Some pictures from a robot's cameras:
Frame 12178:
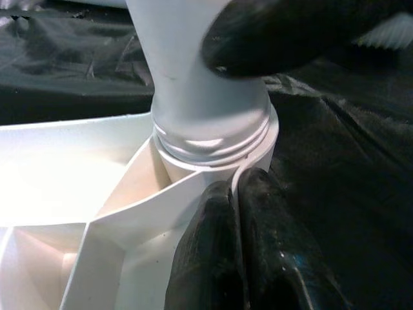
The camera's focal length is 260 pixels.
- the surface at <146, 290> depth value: 13 centimeters.
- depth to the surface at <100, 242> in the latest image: 12 centimeters.
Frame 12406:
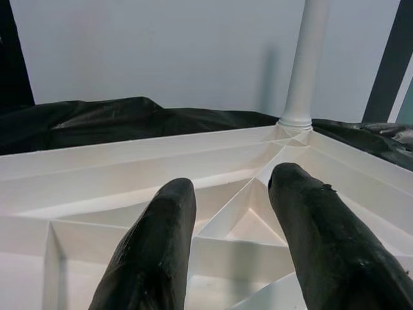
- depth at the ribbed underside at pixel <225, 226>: 23 centimeters.
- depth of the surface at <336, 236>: 6 centimeters.
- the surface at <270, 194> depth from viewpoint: 10 centimeters.
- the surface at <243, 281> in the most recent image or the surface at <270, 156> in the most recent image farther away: The surface at <270, 156> in the most recent image.
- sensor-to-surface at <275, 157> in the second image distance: 30 centimeters.
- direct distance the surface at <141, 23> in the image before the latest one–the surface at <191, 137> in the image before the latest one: 4 centimeters.
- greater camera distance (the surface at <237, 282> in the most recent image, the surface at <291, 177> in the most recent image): The surface at <237, 282> in the most recent image.
